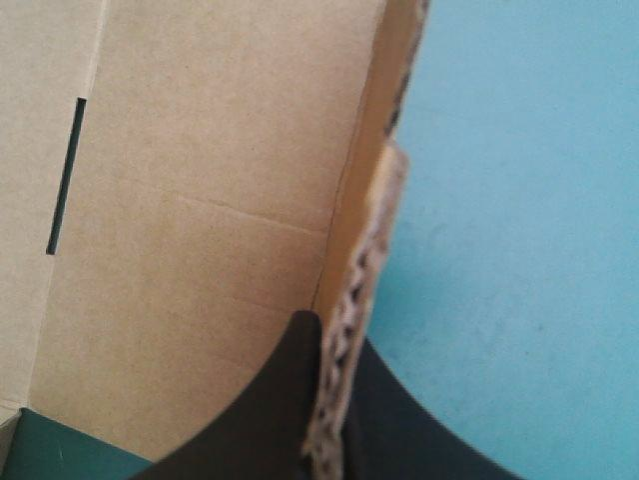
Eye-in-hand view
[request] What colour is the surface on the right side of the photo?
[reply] Light blue
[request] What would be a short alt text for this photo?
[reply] Close-up of a box's edge and inside
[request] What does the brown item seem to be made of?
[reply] Corrugated cardboard
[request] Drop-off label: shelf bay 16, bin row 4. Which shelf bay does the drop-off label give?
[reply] The label gives shelf bay 16.
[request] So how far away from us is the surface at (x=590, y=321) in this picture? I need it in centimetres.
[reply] The range from the camera to the surface at (x=590, y=321) is 19.1 cm.
